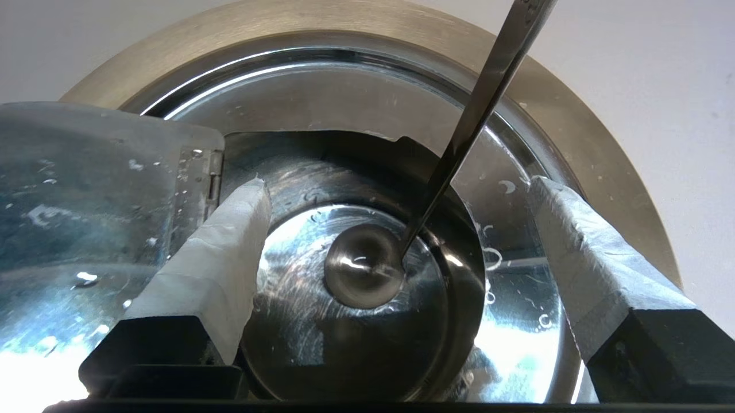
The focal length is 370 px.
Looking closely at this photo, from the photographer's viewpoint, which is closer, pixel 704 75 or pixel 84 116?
pixel 84 116

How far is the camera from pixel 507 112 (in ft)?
0.61

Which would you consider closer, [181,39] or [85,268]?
[85,268]

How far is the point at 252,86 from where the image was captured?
189 mm

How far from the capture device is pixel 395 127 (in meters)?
0.18

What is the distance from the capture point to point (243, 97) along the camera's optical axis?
0.19 meters

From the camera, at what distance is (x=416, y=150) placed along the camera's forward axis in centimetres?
17.6

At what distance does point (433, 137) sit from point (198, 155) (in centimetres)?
11.0

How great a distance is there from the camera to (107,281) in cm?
14.1

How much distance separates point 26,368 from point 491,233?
0.18 meters

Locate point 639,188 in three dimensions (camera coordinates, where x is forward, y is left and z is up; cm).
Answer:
(17.6, -12.9, 1.1)

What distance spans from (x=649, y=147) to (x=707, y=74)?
60 mm

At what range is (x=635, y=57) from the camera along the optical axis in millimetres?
207

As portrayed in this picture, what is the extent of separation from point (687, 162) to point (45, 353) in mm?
293

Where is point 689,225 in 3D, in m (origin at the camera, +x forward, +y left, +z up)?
(0.177, -0.155, -0.006)

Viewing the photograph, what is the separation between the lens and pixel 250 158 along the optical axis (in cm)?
18.2

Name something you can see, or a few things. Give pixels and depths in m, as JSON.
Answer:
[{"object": "open well", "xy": [580, 149], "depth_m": 0.182}]

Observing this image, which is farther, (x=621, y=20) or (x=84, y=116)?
(x=621, y=20)
